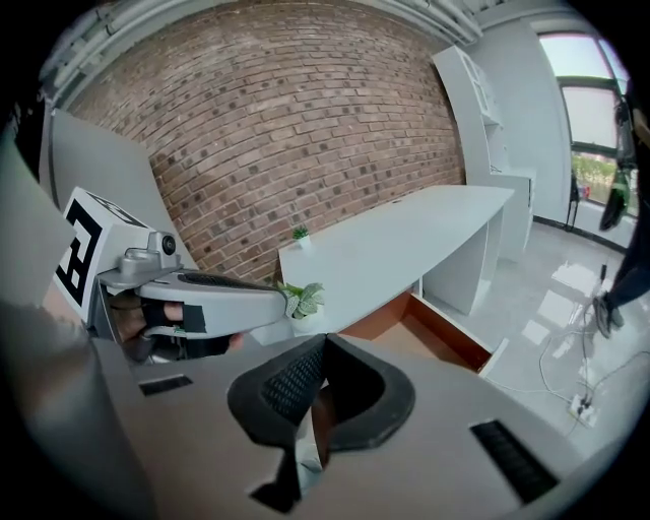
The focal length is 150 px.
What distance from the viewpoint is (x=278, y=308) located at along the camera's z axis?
0.368ft

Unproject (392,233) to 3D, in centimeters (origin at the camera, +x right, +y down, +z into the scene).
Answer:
(23.3, -8.8, 51.7)

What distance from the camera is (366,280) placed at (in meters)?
0.339

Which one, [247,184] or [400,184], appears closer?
[247,184]

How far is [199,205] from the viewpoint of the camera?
23.13 inches

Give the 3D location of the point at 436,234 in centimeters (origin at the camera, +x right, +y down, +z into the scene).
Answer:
(33.5, -7.3, 41.0)

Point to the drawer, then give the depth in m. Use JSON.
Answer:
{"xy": [433, 331], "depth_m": 0.392}

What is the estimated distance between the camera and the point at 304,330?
9.63 inches

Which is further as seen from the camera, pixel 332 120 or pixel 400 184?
pixel 400 184

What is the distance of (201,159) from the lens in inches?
20.58

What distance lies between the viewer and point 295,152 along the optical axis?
66.4 cm

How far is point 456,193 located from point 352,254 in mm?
793

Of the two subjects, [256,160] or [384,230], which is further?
[256,160]

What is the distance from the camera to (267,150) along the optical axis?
24.39 inches

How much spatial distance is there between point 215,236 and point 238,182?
11.18 inches

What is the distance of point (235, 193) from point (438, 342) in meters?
0.988

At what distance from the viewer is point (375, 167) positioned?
82.5cm

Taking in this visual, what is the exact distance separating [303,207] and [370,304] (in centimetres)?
63.7
